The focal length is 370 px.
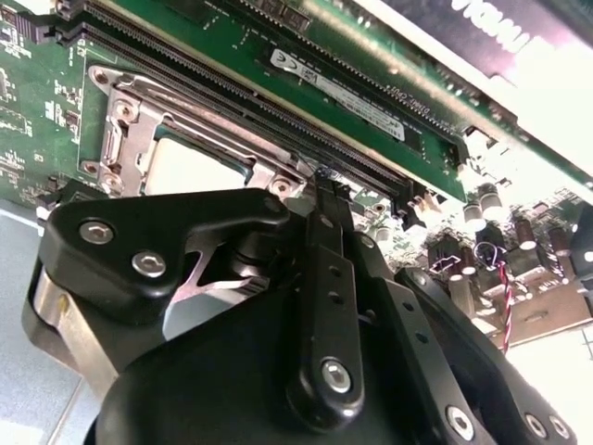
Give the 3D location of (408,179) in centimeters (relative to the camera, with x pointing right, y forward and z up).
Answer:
(4.5, 14.6, 1.6)

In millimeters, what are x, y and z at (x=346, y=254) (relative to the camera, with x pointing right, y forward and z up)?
(16, 116, -11)

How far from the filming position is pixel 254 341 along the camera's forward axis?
0.232 ft

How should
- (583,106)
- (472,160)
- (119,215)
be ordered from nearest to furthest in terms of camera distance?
(583,106) → (119,215) → (472,160)

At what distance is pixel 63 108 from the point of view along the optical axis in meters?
0.154

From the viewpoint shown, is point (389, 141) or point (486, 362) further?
point (389, 141)

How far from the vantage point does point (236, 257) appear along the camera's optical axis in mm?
108

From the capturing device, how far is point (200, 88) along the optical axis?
132 mm

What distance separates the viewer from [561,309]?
15.8cm

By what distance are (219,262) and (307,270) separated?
0.031 m

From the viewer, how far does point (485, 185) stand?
14.9 cm

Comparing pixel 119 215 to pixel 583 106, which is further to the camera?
pixel 119 215

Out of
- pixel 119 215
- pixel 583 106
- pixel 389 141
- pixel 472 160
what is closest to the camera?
pixel 583 106

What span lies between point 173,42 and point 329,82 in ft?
0.151

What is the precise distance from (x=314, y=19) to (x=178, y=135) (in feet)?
0.232

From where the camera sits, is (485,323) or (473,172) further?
(485,323)

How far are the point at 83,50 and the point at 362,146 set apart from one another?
108 millimetres

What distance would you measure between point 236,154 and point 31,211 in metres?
0.147

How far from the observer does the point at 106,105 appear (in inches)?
5.84

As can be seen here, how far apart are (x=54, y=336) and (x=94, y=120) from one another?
10.8cm

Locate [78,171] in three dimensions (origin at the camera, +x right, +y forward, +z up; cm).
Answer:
(-10.8, 18.2, 2.5)

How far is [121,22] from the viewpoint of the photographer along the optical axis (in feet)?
0.386

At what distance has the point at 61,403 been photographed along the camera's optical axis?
0.176m
